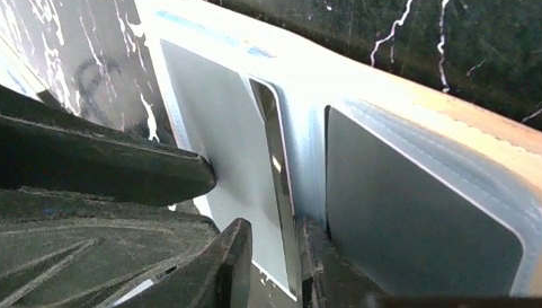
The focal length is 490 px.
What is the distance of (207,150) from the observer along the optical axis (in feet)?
0.565

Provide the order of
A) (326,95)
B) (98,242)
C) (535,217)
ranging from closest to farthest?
1. (535,217)
2. (326,95)
3. (98,242)

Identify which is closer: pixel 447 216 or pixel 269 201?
pixel 447 216

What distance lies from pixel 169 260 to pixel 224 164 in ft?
0.118

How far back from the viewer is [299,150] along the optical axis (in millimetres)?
124

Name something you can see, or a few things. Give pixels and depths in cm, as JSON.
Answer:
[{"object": "thin dark strip", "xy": [271, 165], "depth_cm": 13.9}]

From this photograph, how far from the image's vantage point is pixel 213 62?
5.38 inches

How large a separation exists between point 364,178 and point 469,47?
1.45 inches

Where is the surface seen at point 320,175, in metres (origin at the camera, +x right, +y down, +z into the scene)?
(0.013, 0.005, 0.122)

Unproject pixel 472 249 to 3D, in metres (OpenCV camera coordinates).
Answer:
(0.038, 0.018, 0.090)

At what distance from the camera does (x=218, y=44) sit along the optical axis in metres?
0.133

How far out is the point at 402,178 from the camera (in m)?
0.098

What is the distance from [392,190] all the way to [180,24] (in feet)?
0.275

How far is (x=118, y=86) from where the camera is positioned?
247mm

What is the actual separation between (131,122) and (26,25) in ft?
0.506

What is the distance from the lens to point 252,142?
141 mm

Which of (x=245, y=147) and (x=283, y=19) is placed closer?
(x=283, y=19)

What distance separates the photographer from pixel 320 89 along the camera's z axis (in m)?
0.107
